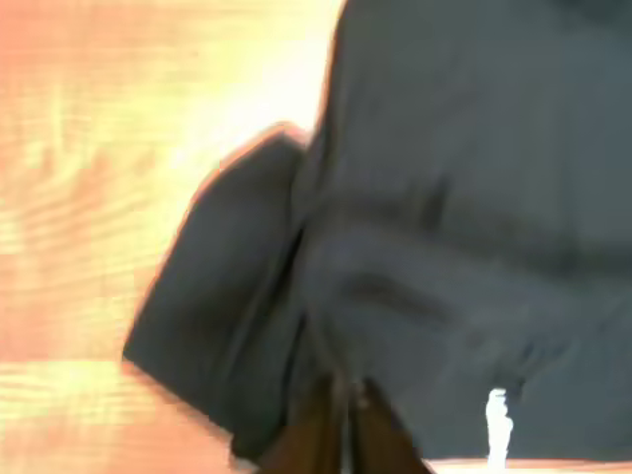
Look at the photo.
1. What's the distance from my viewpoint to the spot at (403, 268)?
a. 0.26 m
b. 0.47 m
a
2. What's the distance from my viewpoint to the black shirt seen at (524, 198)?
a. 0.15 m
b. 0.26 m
b
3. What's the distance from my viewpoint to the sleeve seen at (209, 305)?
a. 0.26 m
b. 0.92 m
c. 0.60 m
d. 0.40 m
a
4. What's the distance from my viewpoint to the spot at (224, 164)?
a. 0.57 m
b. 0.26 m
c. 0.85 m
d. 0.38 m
b
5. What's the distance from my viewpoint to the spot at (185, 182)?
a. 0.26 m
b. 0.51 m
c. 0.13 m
a
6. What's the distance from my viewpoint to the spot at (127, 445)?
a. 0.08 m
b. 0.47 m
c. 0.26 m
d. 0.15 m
c
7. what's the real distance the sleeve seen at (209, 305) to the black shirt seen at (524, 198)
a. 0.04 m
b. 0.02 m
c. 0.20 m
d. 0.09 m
c
